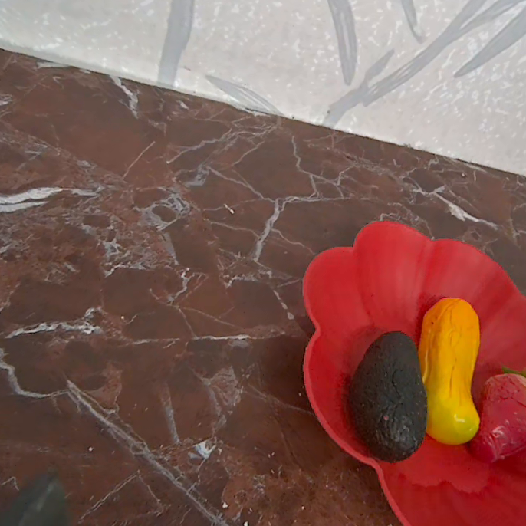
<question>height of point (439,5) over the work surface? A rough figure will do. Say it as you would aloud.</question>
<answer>One hundred fifty-three millimetres</answer>
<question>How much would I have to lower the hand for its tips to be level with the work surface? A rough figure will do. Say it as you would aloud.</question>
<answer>Two hundred twenty-five millimetres</answer>
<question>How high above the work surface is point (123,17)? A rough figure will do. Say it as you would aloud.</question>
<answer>Forty-two millimetres</answer>
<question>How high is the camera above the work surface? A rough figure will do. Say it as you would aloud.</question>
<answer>Three hundred twenty millimetres</answer>
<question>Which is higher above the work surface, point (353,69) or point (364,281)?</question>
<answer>Point (353,69)</answer>
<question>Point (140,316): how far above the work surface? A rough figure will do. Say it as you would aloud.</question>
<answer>Zero millimetres</answer>
